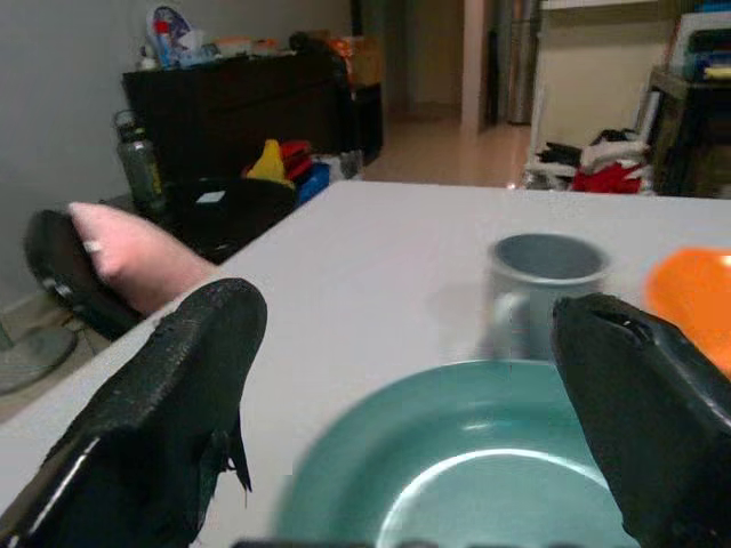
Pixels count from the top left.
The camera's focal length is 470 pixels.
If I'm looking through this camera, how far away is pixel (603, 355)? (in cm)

7.9

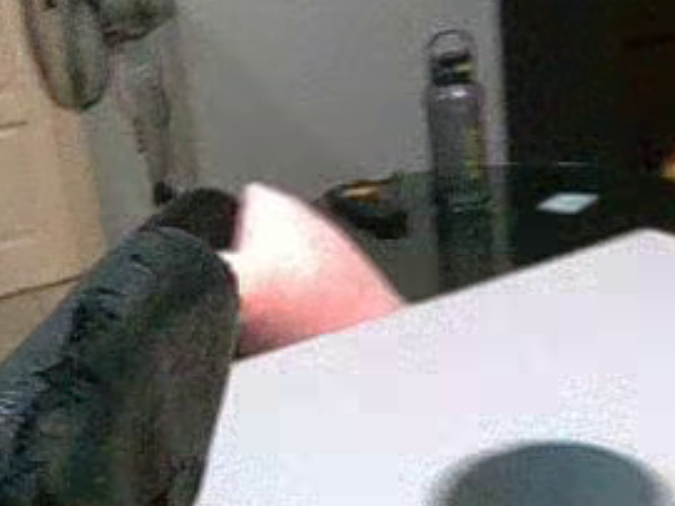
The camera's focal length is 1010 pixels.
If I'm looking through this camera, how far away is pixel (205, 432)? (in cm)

9.6

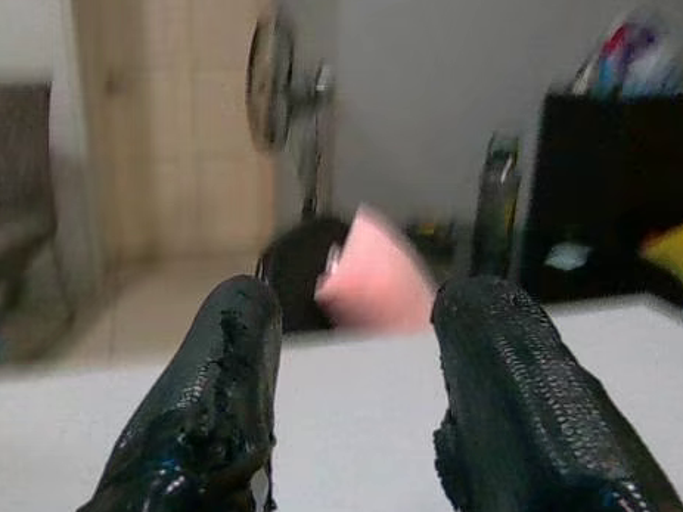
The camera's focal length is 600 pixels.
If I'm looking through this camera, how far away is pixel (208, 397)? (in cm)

6.4

